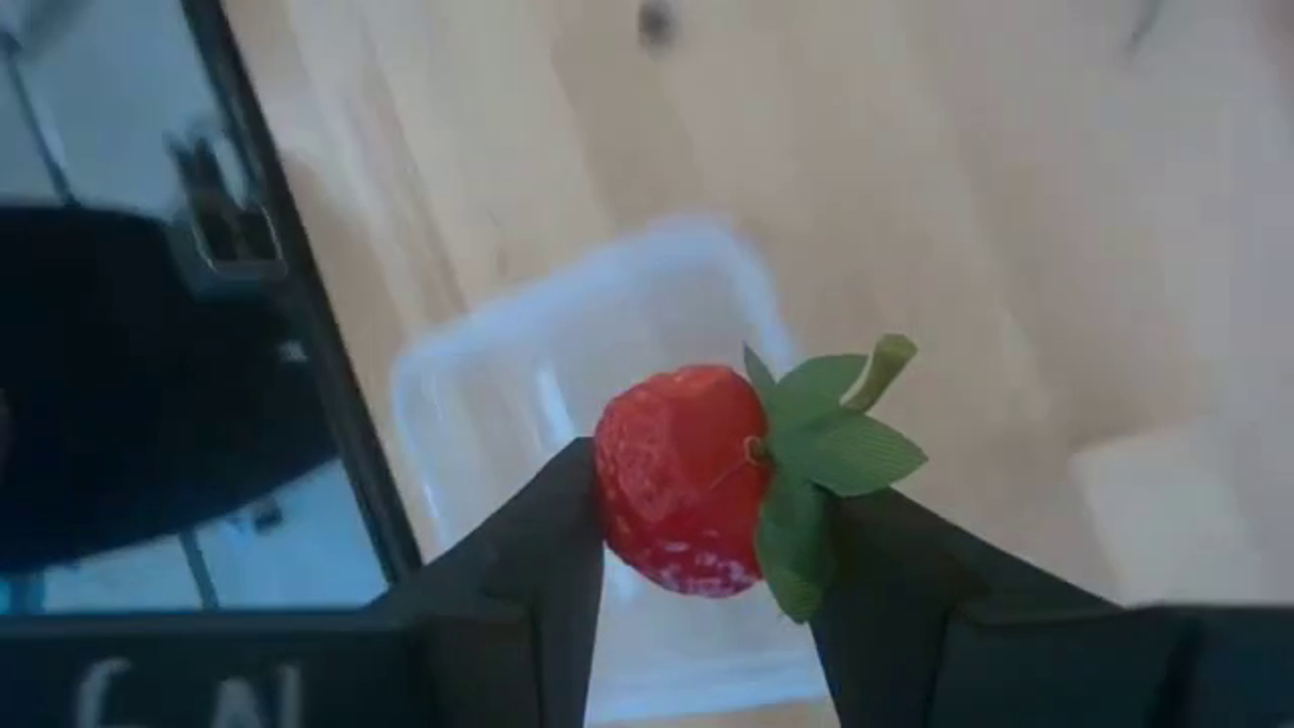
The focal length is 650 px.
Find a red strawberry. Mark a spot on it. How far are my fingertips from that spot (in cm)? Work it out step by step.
Where the fingertips would meet: at (707, 472), depth: about 10.9 cm
Red strawberry: at (680, 427), depth: about 8.7 cm
Ahead = object depth - fingertip depth = 8.7 - 10.9 = -2.2 cm
Right of the fingertips: about -0.6 cm
Down from the fingertips: about -1.0 cm
Straight-line distance = sqrt(ahead^2 + right^2 + down^2) = sqrt((-2.2)^2 + (-0.6)^2 + (-1.0)^2) = 2.5 cm
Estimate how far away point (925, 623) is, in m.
0.06
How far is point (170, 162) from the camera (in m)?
0.41
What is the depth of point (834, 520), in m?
0.08
